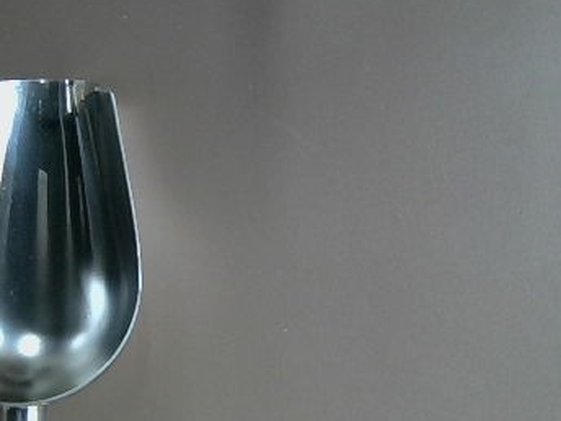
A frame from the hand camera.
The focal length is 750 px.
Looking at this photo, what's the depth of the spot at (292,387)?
33.1 cm

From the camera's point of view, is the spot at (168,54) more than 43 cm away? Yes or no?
no

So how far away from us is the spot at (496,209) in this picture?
34.1 cm

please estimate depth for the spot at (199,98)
34.1 cm

